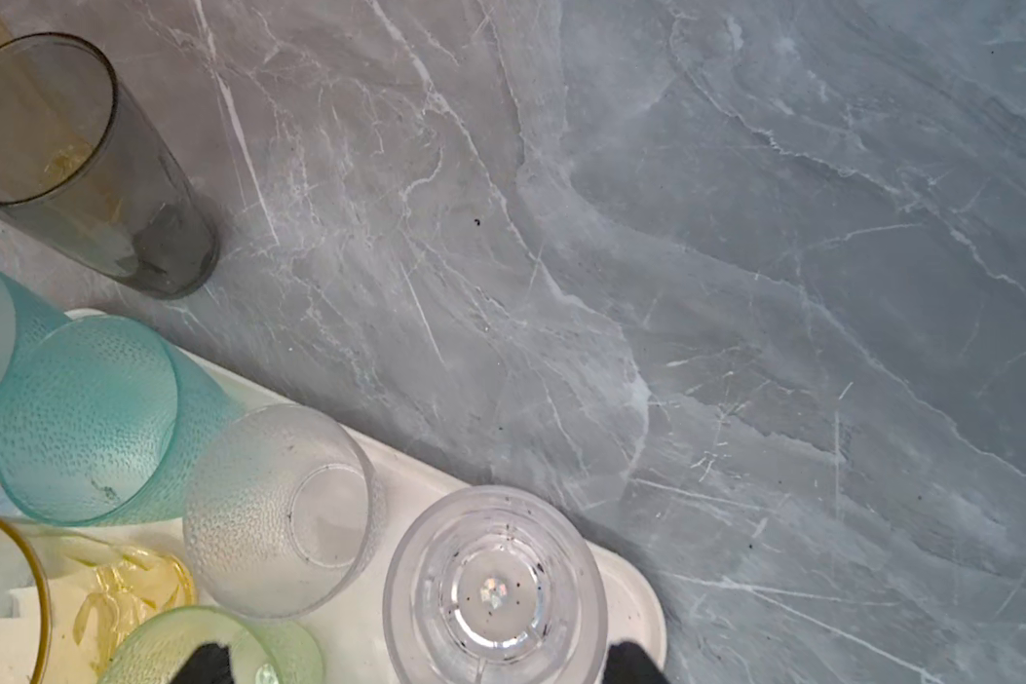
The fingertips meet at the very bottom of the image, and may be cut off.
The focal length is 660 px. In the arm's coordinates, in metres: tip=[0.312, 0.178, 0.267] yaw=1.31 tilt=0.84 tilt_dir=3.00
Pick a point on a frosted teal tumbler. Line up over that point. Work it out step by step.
Frosted teal tumbler: at (109, 408)
Where the gripper would land: (476, 608)
Offset right in the picture ≈ -0.142 m
Offset up in the picture ≈ 0.069 m
Picture right, in the arm's axes = (cos(yaw), sin(yaw)) = (cos(1.31), sin(1.31)) = (0.258, 0.966)
Picture up, in the arm's axes = (-sin(yaw), cos(yaw)) = (-0.966, 0.258)
Move = offset right × picture right + offset up × picture up = -0.142 × (0.258, 0.966) + 0.069 × (-0.966, 0.258) = (-0.103, -0.119) m
Goal = tip + move = (0.312, 0.178) + (-0.103, -0.119) = (0.209, 0.059) m
Length of the move = √((-0.103)² + (-0.119)²) = 0.157 m
Lined up before moving (within 0.02 m)? 0.157 ≥ 0.02, so no
